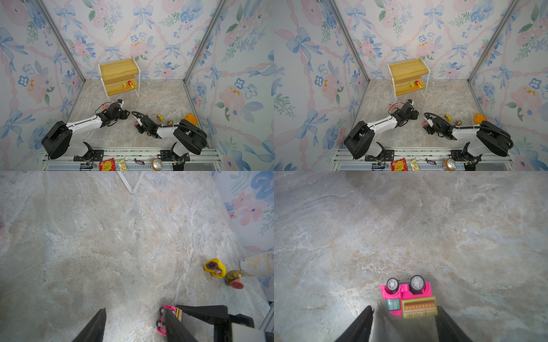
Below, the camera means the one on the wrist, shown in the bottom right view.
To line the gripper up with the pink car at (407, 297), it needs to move 0.5 cm right.
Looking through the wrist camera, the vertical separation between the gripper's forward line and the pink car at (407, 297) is 1.9 cm up.
